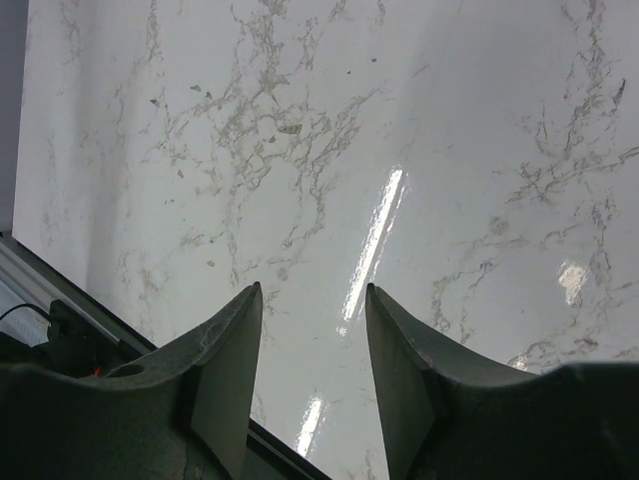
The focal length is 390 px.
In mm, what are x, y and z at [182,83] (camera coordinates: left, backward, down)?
(144, -412, -167)

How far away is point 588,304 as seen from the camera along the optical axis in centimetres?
25.7

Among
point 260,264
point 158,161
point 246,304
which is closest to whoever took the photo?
point 246,304

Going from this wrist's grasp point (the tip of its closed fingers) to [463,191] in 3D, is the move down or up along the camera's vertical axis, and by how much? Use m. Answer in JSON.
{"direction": "up", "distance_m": 0.057}

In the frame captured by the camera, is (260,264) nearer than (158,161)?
Yes

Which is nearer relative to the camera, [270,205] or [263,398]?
[270,205]

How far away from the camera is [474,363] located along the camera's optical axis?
3.01 inches

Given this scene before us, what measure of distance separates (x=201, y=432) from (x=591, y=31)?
30.5 centimetres

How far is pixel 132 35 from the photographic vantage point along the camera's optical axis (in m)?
0.442

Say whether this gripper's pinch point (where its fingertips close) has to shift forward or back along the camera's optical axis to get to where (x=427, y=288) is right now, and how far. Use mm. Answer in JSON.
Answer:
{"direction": "forward", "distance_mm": 159}

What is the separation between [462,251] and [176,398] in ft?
0.873

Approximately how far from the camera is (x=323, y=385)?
1.202 ft

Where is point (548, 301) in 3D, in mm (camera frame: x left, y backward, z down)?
(-160, -268, 42)

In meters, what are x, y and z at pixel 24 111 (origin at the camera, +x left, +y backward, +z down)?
(0.434, -0.571, -0.191)

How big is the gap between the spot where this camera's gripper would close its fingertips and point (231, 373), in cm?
5.6

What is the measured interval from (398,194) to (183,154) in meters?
0.245

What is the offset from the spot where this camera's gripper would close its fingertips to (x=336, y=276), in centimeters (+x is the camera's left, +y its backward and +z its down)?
(-1.9, -19.8, 1.1)

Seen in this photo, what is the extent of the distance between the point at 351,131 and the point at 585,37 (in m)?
0.166

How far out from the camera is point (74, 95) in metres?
0.508

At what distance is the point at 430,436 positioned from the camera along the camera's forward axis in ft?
0.220

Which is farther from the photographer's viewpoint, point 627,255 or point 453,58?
point 453,58

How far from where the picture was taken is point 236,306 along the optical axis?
12.2 centimetres

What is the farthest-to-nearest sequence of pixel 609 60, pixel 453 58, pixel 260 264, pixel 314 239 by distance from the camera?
pixel 260 264 → pixel 314 239 → pixel 453 58 → pixel 609 60

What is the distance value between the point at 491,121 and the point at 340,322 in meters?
0.202

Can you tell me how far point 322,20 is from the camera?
0.327m

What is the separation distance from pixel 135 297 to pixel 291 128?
0.303m

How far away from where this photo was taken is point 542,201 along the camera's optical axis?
0.263m
